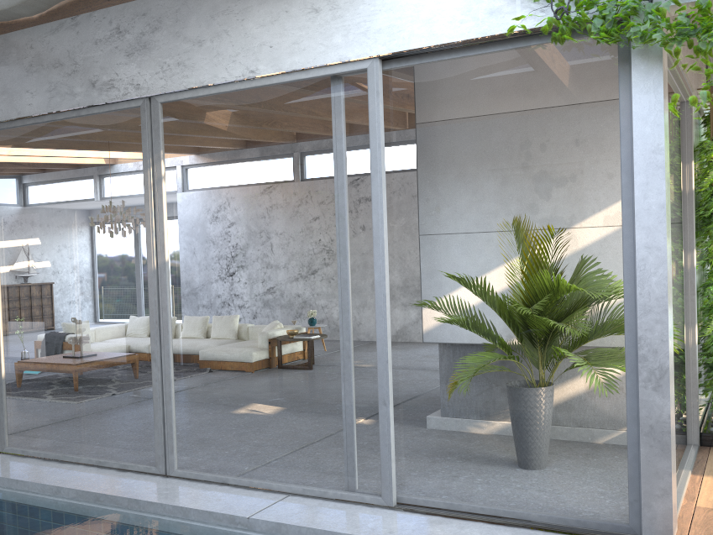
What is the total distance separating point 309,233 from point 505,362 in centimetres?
148

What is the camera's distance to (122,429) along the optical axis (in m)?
5.61

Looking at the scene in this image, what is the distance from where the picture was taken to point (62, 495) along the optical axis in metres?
5.26

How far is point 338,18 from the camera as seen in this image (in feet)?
15.1

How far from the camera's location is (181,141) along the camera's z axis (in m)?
5.25

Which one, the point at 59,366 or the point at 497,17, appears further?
the point at 59,366

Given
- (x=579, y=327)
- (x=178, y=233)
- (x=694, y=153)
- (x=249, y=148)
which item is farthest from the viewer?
(x=694, y=153)

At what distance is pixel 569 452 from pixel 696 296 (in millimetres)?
2125

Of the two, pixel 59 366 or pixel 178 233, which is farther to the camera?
pixel 59 366

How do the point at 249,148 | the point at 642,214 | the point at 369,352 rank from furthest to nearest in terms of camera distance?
the point at 249,148
the point at 369,352
the point at 642,214

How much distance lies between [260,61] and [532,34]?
1.77 meters

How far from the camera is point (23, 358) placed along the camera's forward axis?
241 inches

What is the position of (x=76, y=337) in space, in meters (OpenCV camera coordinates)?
(-2.17, 0.54, 5.82)

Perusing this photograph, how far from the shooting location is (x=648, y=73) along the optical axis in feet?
12.3

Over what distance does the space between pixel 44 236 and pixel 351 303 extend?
2.82 meters

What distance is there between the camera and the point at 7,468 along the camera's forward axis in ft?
19.1

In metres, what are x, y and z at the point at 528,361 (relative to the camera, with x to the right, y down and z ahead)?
(0.97, 0.53, 4.18)

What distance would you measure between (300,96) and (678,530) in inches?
132

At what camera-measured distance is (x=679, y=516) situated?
13.4ft

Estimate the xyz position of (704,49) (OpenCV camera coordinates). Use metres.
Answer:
(1.66, -1.04, 3.53)

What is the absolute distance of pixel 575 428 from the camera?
160 inches

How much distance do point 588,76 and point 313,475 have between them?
9.62 ft

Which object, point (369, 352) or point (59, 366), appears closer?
point (369, 352)
